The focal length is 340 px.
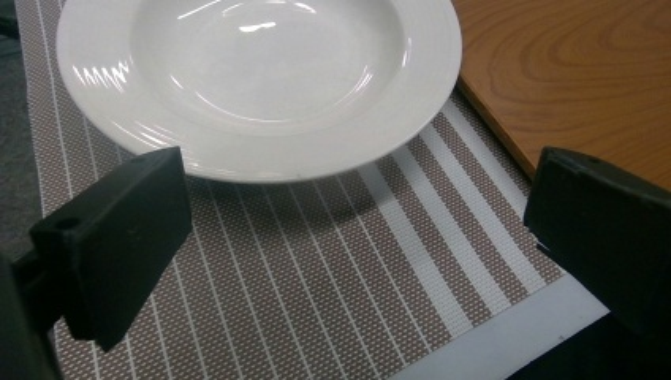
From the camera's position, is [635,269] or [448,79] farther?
[448,79]

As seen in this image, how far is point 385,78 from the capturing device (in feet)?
0.640

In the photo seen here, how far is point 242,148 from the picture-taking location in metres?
0.154

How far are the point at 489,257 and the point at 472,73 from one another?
0.123 meters

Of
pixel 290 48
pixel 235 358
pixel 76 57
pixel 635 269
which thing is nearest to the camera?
pixel 635 269

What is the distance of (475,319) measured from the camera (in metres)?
0.158

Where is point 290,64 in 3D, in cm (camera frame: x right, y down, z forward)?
(-2.8, -7.7, 21.1)

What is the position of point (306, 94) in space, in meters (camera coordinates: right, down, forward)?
(-0.017, -0.056, 0.201)

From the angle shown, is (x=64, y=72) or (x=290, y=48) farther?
(x=290, y=48)

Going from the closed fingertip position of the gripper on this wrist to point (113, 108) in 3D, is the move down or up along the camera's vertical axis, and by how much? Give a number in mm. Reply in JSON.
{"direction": "up", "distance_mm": 33}

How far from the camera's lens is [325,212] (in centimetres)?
17.5

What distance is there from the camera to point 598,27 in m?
0.253

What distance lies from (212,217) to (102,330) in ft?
0.363

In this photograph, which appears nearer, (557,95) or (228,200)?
(228,200)

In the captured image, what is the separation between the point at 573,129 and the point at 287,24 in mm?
193

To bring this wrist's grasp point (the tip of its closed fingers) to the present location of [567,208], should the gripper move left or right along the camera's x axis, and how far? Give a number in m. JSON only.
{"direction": "right", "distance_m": 0.047}

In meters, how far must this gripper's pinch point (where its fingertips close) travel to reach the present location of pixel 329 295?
0.072

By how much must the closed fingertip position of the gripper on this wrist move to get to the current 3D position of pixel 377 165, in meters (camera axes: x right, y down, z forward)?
(0.018, -0.009, 0.083)

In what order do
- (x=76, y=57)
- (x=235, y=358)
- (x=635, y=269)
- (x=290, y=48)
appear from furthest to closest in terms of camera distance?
(x=290, y=48) → (x=76, y=57) → (x=235, y=358) → (x=635, y=269)

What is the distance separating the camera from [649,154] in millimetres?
206

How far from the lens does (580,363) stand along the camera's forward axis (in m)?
0.153

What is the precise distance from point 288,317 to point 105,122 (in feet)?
0.385

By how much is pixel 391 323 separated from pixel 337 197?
0.218ft

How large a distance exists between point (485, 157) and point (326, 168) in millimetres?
106

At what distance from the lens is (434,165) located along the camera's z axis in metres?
0.194

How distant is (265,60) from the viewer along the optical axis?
0.210 metres

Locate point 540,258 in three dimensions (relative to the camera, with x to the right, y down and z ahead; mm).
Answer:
(104, 35, 174)
